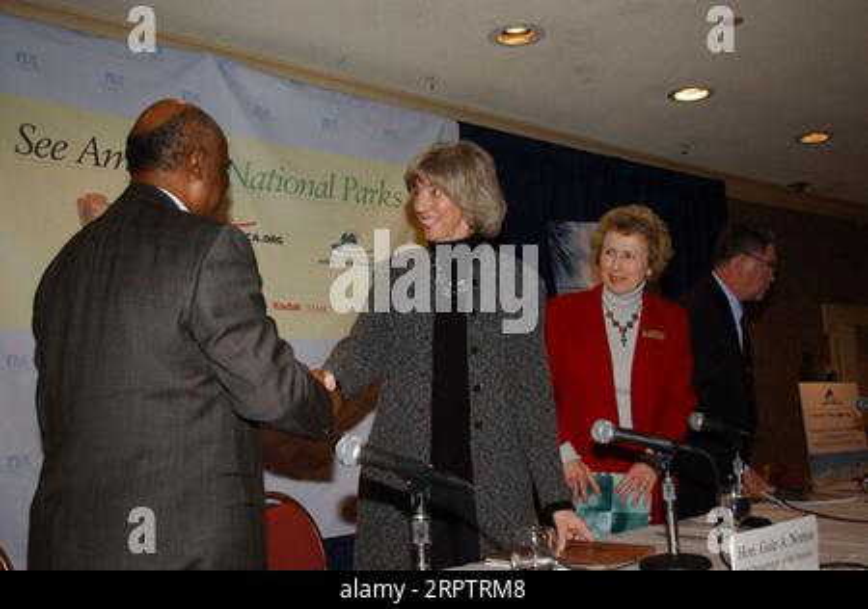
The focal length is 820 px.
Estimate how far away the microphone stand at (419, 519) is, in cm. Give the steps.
Opposite edges: (419, 481), (422, 570)
True span parallel to the image plane ≈ 14.5 cm
Span in the image = sqrt((422 - 419)^2 + (570 - 481)^2) = 89 px
Depth = focal length * true span / span in the image = 820 * 14.5 / 89 = 133.6 cm
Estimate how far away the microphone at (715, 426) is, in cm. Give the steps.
Opposite edges: (688, 424), (750, 432)
True span parallel to the image plane ≈ 14.2 cm
Span in the image = sqrt((750 - 688)^2 + (432 - 424)^2) = 63 px
Depth = focal length * true span / span in the image = 820 * 14.2 / 63 = 184.8 cm
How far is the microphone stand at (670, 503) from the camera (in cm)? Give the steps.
Opposite edges: (674, 455), (676, 570)
True span parallel to the image plane ≈ 23.1 cm
Span in the image = sqrt((676 - 674)^2 + (570 - 455)^2) = 115 px
Depth = focal length * true span / span in the image = 820 * 23.1 / 115 = 164.7 cm
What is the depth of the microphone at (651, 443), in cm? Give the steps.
Opposite edges: (590, 431), (682, 444)
True span parallel to the image plane ≈ 18.2 cm
Span in the image = sqrt((682 - 590)^2 + (444 - 431)^2) = 93 px
Depth = focal length * true span / span in the image = 820 * 18.2 / 93 = 160.5 cm
